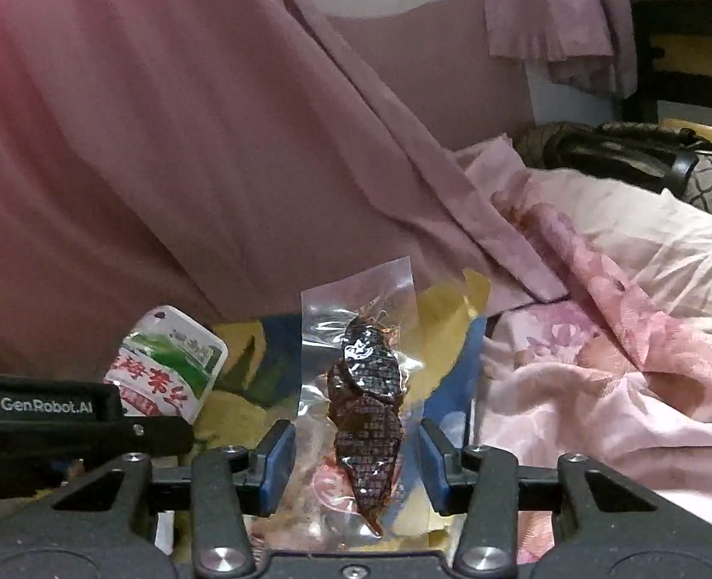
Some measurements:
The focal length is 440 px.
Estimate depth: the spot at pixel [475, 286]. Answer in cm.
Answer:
29.4 centimetres
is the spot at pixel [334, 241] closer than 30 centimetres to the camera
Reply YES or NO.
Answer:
NO
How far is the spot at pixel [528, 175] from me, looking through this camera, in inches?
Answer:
15.9 inches
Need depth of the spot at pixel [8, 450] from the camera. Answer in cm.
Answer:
9.3 centimetres
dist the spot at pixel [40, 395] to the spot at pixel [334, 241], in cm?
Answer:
36.9 centimetres
